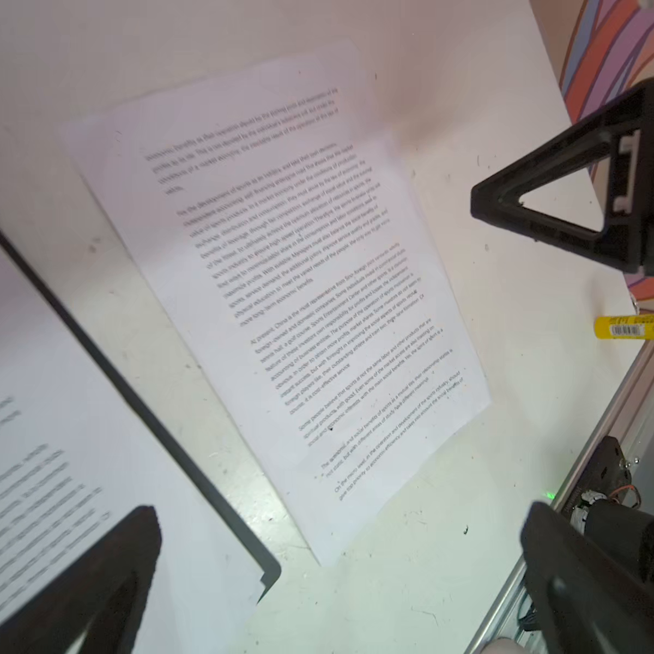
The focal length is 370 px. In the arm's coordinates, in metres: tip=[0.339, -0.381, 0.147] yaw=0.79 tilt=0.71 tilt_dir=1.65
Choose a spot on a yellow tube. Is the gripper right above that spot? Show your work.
Yellow tube: pixel (652, 327)
Going straight down, the gripper lands at: (212, 424)
Gap right in the image ≈ 0.429 m
Gap up in the image ≈ 0.057 m
Image right, in the arm's axes = (cos(yaw), sin(yaw)) = (cos(0.79), sin(0.79)) = (0.704, 0.710)
Image up, in the arm's axes = (-sin(yaw), cos(yaw)) = (-0.710, 0.704)
Move = gap right × image right + gap up × image up = 0.429 × (0.704, 0.710) + 0.057 × (-0.710, 0.704) = (0.262, 0.345) m
Target = tip + move = (0.339, -0.381) + (0.262, 0.345) = (0.601, -0.036) m
Distance to move = √(0.262² + 0.345²) = 0.433 m
Lined up (within 0.02 m)? 0.433 ≥ 0.02, so no
